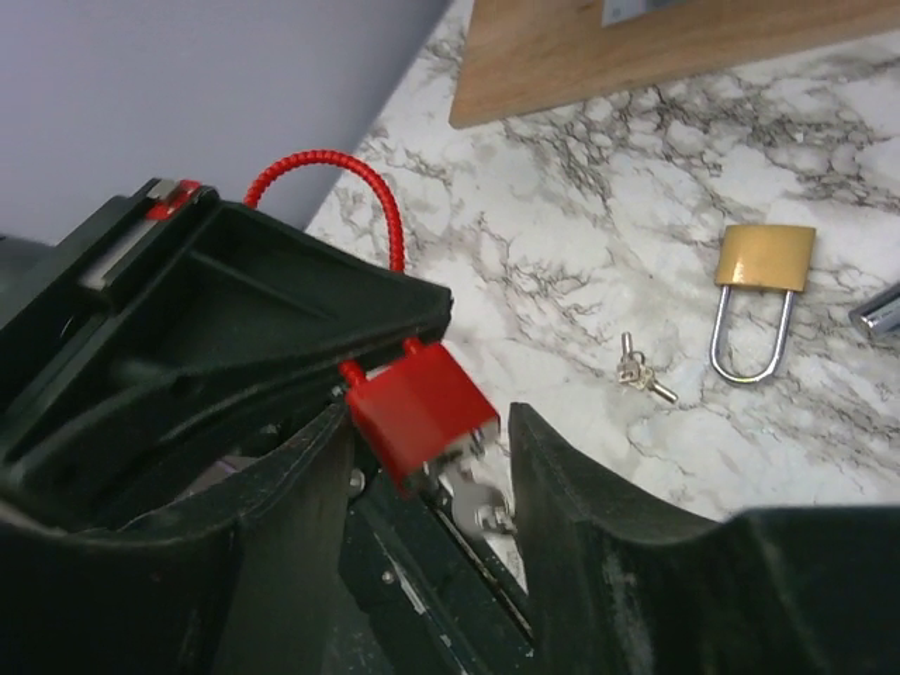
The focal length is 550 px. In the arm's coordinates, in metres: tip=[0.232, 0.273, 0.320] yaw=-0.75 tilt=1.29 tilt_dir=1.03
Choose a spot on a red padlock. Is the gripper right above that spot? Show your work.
Red padlock: pixel (419, 411)
Spot straight below the gripper: (431, 413)
Error right in the image ≈ -0.001 m
Error up in the image ≈ 0.000 m
Image right, in the arm's axes = (cos(yaw), sin(yaw)) = (cos(-0.75), sin(-0.75)) = (0.732, -0.682)
Image up, in the arm's axes = (-sin(yaw), cos(yaw)) = (0.682, 0.732)
Move = error right · image right + error up · image up = -0.001 · (0.732, -0.682) + 0.000 · (0.682, 0.732) = (-0.001, 0.001) m
New position = tip + move = (0.232, 0.273) + (-0.001, 0.001) = (0.231, 0.274) m
Distance to move = √((-0.001)² + 0.001²) = 0.001 m
Lined up (within 0.02 m)? 0.001 < 0.02, so yes
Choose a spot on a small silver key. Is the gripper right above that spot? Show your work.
Small silver key: pixel (481, 501)
Spot straight below the gripper: (431, 413)
Error right in the image ≈ -0.185 m (measured in the arm's xy plane; from this camera angle, the point appears right of the landing spot)
Error up in the image ≈ -0.001 m
Image right, in the arm's axes = (cos(yaw), sin(yaw)) = (cos(-0.75), sin(-0.75)) = (0.732, -0.682)
Image up, in the arm's axes = (-sin(yaw), cos(yaw)) = (0.682, 0.732)
Move = error right · image right + error up · image up = -0.185 · (0.732, -0.682) + (-0.001) · (0.682, 0.732) = (-0.136, 0.125) m
New position = tip + move = (0.232, 0.273) + (-0.136, 0.125) = (0.096, 0.398) m
Distance to move = √((-0.136)² + 0.125²) = 0.185 m
Lined up (within 0.02 m)? 0.185 ≥ 0.02, so no
